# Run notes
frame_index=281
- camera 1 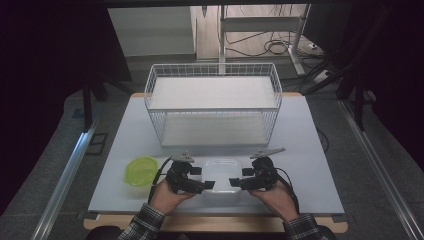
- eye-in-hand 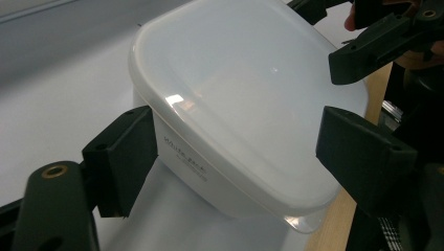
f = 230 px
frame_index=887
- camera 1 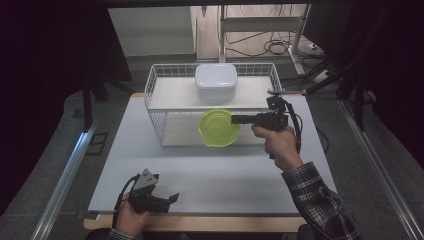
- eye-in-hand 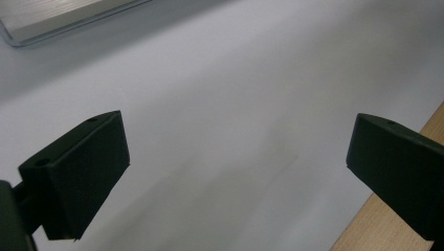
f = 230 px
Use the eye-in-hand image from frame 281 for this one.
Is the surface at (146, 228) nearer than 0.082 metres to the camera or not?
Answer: no
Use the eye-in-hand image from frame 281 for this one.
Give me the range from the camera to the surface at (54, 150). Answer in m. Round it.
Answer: roughly 0.12 metres
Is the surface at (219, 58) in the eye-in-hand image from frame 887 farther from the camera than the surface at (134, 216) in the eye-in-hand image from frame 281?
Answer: yes
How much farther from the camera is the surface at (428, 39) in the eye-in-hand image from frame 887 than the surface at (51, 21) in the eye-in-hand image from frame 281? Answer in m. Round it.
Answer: 0.07 metres
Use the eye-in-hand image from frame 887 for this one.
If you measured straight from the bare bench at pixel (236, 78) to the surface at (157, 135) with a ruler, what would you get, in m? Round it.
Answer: roughly 0.07 metres
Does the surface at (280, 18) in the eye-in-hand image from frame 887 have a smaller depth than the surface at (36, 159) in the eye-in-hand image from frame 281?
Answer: no
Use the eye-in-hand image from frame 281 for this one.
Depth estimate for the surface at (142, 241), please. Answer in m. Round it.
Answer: roughly 0.12 metres
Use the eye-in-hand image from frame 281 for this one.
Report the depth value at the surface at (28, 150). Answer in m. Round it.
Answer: roughly 0.12 metres
